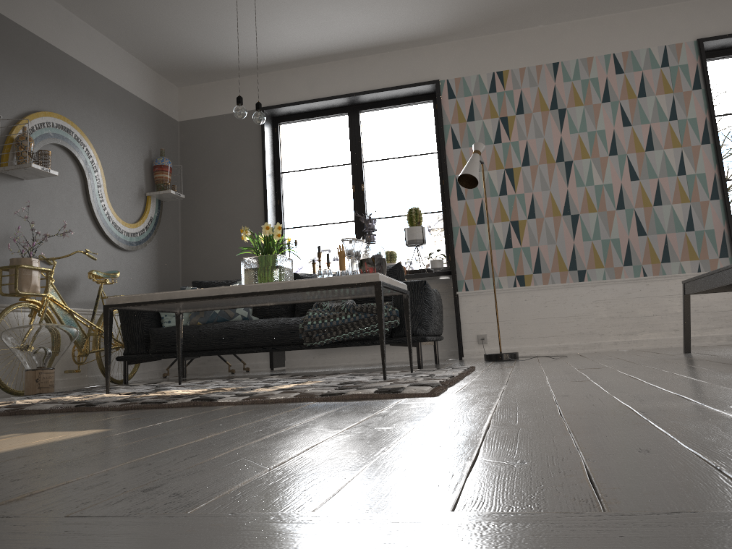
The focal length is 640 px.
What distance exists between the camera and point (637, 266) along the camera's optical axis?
17.9ft

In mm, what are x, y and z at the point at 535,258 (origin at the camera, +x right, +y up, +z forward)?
(1500, 143, 5658)

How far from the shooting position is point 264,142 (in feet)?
20.9

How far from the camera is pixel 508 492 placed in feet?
2.58

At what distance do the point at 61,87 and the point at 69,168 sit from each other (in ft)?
2.07

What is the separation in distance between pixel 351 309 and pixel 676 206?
307cm

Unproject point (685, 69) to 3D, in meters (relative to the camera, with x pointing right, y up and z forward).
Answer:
(2.80, 1.80, 5.49)

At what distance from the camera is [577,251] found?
5.58 m

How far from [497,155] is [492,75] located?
780 mm

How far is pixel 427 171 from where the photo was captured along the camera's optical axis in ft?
124

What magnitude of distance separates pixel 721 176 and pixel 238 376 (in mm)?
4318

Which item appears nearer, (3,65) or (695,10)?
(3,65)

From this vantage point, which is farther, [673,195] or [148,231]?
[148,231]

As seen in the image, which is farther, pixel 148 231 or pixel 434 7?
pixel 148 231

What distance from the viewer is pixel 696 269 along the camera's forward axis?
534 cm

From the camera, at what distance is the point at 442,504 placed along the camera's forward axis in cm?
75

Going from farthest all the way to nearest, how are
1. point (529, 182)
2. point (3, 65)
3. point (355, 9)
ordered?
point (529, 182) > point (355, 9) > point (3, 65)

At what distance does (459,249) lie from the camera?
5.83 meters

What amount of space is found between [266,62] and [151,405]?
4.61 m

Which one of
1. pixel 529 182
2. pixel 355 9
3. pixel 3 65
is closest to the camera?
pixel 3 65

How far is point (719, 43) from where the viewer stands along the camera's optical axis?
18.0ft

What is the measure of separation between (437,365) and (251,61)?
11.6 ft

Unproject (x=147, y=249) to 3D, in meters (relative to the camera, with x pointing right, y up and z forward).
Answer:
(-2.03, 0.23, 5.94)
